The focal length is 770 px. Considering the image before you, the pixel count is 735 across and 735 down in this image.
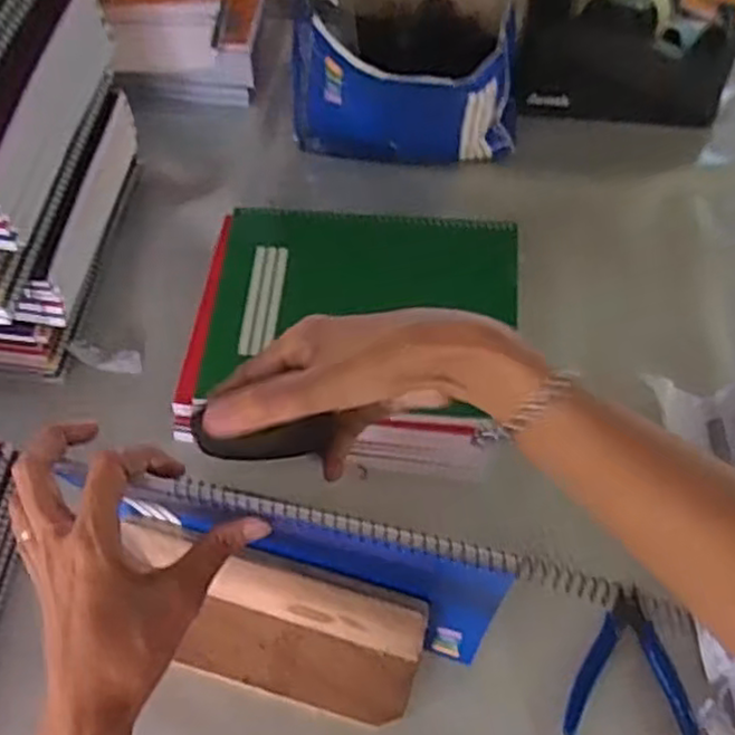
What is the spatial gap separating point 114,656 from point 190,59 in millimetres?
584

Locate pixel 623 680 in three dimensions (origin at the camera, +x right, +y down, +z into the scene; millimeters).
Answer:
(178, 217, 512)

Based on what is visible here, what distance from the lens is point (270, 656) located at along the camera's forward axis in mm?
518

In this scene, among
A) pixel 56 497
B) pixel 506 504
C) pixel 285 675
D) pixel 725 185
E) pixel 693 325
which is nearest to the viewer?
pixel 56 497

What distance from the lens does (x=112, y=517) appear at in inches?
14.40

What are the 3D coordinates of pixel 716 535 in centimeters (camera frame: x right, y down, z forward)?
(14.9, 7.2, 32.4)

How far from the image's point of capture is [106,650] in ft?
1.12

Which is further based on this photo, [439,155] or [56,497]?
[439,155]

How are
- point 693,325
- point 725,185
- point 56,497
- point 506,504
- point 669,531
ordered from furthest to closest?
point 725,185
point 693,325
point 506,504
point 56,497
point 669,531

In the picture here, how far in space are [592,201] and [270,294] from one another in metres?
0.31

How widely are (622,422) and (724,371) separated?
1.150ft

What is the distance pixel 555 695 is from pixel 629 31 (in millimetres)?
582

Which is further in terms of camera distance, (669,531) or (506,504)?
(506,504)

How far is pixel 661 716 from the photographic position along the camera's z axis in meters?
0.50

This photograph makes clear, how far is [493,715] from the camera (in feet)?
1.63

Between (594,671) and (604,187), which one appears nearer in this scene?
(594,671)

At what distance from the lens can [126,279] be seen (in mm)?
698

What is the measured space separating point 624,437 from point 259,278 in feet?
1.25

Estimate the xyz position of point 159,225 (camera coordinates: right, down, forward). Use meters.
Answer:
(-0.189, -0.125, 0.729)

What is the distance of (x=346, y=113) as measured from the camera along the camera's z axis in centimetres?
71.8

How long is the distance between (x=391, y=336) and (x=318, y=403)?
0.05 meters

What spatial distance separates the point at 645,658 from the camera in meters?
0.52

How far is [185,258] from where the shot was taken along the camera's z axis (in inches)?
28.61
